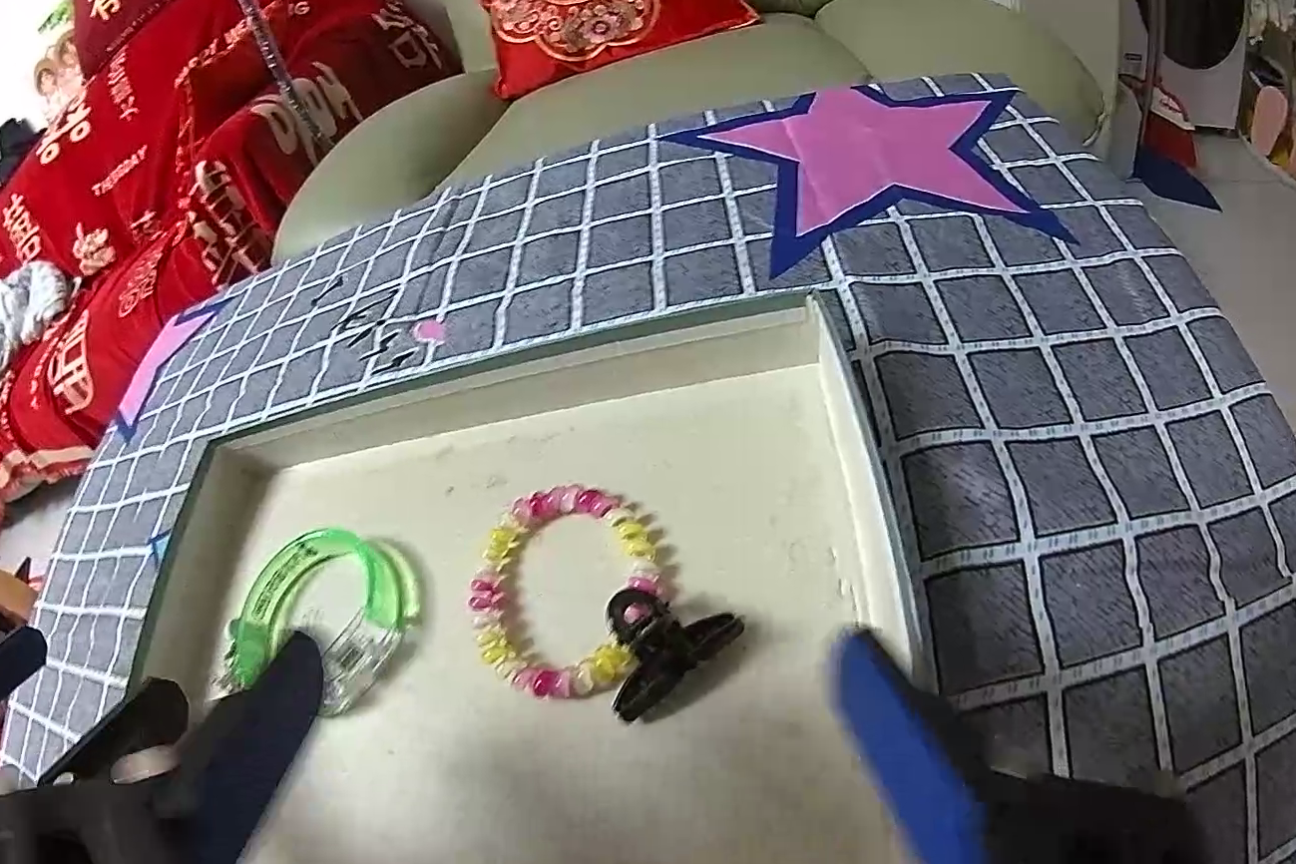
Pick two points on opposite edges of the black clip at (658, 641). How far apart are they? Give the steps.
Real size ~ 3.0 cm
Edge pixels: (617, 592), (686, 674)
Size in the image = sqrt((686 - 617)**2 + (674 - 592)**2) = 107 px
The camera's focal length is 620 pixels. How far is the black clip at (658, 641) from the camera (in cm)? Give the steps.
Distance from the camera = focal length * real size / size in the image = 620 * 3.0 / 107 = 17.4 cm
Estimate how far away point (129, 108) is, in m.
1.133
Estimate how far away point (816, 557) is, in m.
0.175
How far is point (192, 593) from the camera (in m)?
0.246
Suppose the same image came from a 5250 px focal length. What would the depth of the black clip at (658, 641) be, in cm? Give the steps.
Distance from the camera = focal length * real size / size in the image = 5250 * 3.0 / 107 = 147.2 cm
